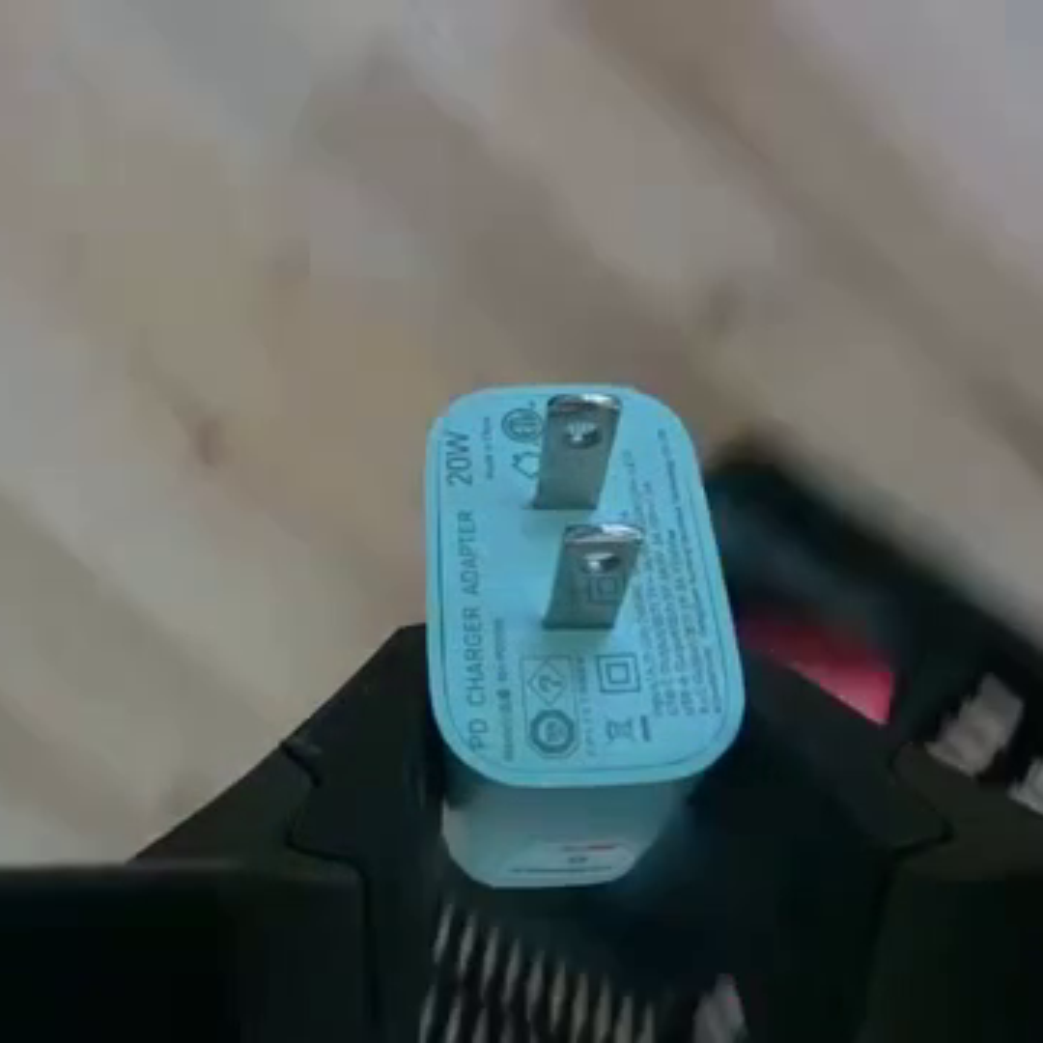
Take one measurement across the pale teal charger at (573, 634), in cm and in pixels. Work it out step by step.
Real span ≈ 2.7 cm
Edge pixels: (430, 641), (731, 627)
Span in the image = √((731 - 430)² + (641 - 627)²) = 301 px
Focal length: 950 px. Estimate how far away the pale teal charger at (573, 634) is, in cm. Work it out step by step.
Depth = focal length × real span / span in the image = 950 × 2.7 / 301 = 8.5 cm
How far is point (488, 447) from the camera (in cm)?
9.6
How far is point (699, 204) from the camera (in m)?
0.20
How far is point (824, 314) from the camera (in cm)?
20.6
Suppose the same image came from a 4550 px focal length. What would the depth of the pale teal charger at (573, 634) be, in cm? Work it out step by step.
Depth = focal length × real span / span in the image = 4550 × 2.7 / 301 = 40.8 cm
